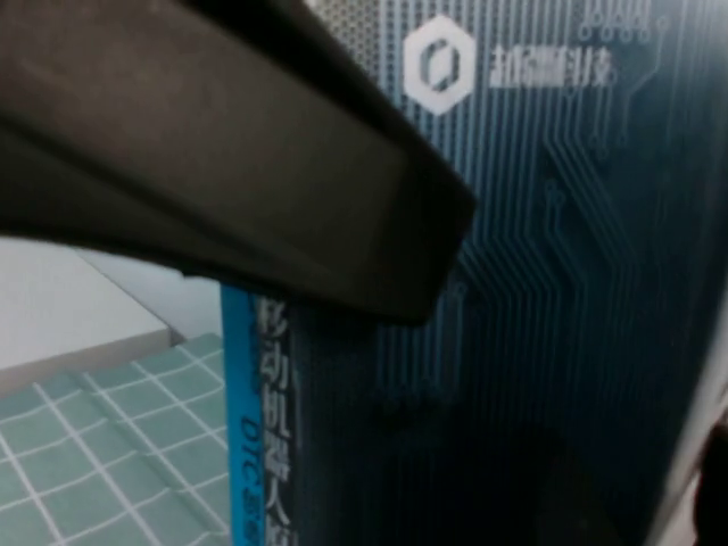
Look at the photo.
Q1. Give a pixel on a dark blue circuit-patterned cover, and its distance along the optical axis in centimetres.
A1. x=546, y=286, 9 centimeters

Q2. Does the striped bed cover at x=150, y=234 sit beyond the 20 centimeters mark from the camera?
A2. not in the image

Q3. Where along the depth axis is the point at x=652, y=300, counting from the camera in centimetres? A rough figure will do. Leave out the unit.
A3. 10

